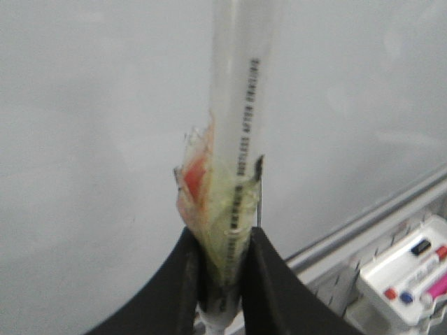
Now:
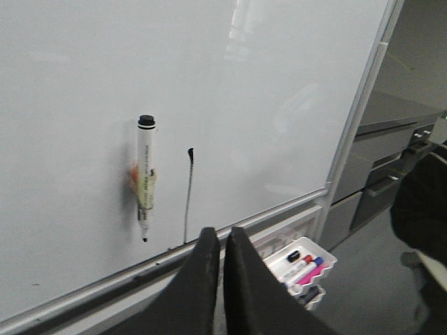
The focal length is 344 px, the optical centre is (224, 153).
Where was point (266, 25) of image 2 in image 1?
out of view
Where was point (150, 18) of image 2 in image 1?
out of view
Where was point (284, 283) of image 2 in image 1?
[407, 292]
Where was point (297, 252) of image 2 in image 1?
[427, 242]
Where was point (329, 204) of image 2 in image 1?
out of view
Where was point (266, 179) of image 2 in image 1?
[381, 165]
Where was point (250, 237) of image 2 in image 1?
[358, 238]
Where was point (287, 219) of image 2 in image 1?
[413, 206]
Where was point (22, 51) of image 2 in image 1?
out of view
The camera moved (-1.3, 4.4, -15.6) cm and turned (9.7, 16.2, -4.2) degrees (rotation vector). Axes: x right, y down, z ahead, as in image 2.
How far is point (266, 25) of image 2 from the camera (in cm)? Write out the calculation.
Same point in image 1: out of view, so can't triangulate
Depth ≈ 39.5 cm
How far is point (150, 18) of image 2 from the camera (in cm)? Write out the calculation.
Same point in image 1: out of view, so can't triangulate
Depth ≈ 28.7 cm
